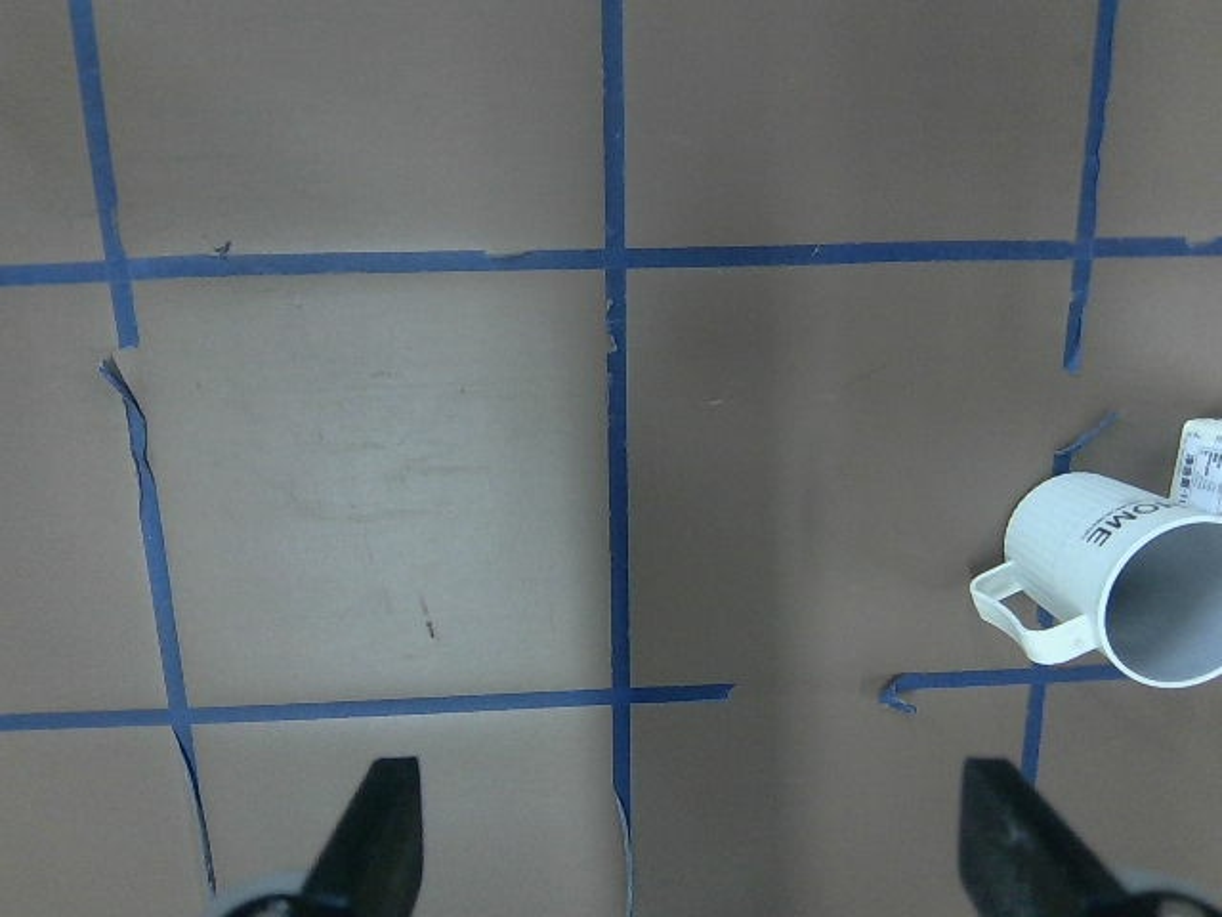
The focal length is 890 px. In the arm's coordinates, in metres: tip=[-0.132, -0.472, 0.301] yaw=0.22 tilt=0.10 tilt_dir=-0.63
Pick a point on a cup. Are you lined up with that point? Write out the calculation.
Cup: at (1117, 562)
Going straight down, the gripper lands at: (604, 463)
Gap right in the image ≈ 0.222 m
Gap up in the image ≈ -0.035 m
Image right, in the arm's axes = (cos(yaw), sin(yaw)) = (cos(0.22), sin(0.22)) = (0.976, 0.218)
Image up, in the arm's axes = (-sin(yaw), cos(yaw)) = (-0.218, 0.976)
Move = gap right × image right + gap up × image up = 0.222 × (0.976, 0.218) + (-0.035) × (-0.218, 0.976) = (0.224, 0.014) m
Goal = tip + move = (-0.132, -0.472) + (0.224, 0.014) = (0.092, -0.458) m
Distance to move = √(0.224² + 0.014²) = 0.224 m
Lined up (within 0.02 m)? 0.224 ≥ 0.02, so no
